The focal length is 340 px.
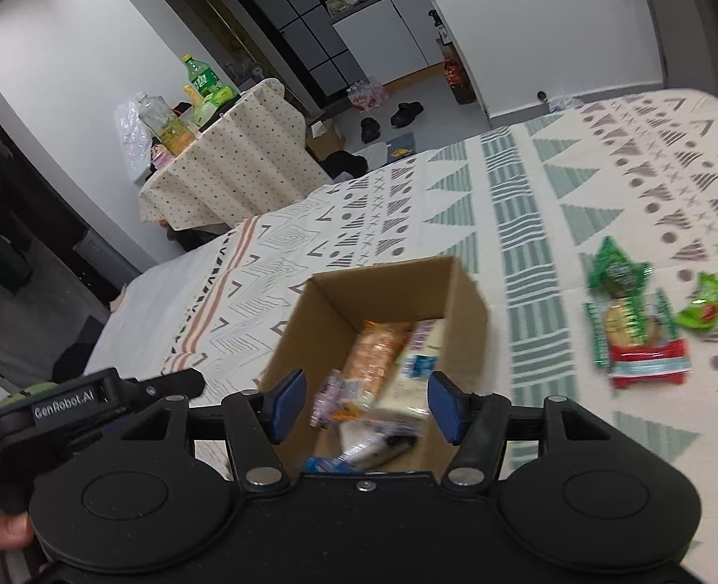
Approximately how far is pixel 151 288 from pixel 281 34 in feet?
9.203

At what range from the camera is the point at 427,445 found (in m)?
0.172

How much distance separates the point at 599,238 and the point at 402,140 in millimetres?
1615

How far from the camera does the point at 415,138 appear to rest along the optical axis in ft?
5.451

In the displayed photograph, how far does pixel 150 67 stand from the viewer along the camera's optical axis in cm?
125.3

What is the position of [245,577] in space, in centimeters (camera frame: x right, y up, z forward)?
(-1.6, -3.9, 3.3)

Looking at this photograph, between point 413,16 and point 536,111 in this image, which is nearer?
point 536,111

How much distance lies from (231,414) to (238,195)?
3.024 feet

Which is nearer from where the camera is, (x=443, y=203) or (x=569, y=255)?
(x=569, y=255)

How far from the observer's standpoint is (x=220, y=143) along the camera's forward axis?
78.9 cm

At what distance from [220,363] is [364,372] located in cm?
32.6

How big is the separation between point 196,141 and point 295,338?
0.720 meters

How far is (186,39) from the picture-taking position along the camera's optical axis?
1.276 metres

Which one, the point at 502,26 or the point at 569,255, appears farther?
the point at 502,26

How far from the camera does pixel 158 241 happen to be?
157.8 centimetres

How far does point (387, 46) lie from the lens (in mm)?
2083

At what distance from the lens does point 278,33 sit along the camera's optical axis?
8.094ft

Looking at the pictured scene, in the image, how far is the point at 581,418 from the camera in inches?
2.78

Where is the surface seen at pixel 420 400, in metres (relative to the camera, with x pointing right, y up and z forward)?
(0.041, -0.074, 0.225)

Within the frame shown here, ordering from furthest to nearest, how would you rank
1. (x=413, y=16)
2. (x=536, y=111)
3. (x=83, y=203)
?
(x=413, y=16) → (x=83, y=203) → (x=536, y=111)

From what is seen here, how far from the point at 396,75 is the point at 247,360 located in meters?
2.558

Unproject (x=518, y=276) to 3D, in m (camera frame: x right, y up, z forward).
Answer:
(0.164, 0.016, 0.326)

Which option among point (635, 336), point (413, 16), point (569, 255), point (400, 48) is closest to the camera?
point (635, 336)
